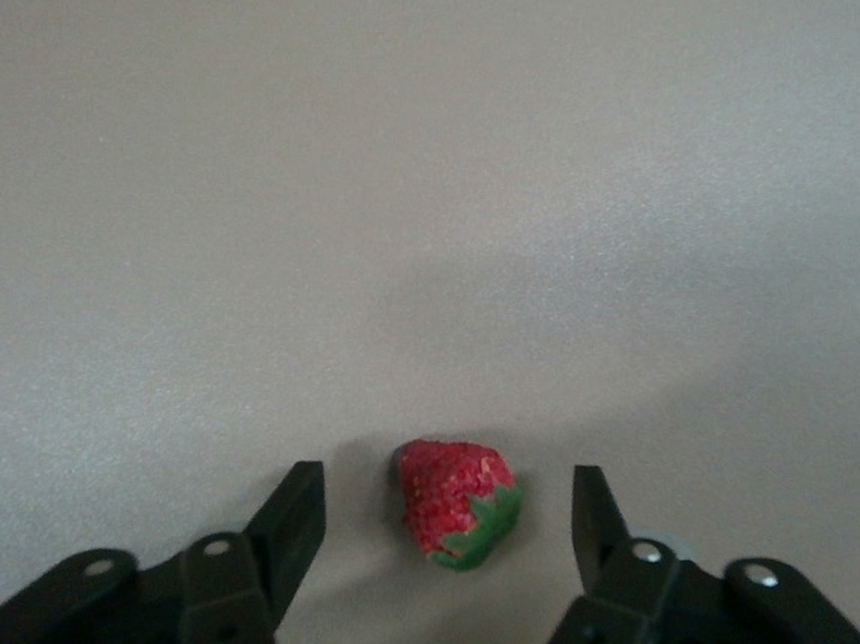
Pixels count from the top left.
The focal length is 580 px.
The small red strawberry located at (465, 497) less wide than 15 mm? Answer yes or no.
no
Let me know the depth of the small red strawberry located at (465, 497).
5.8 in
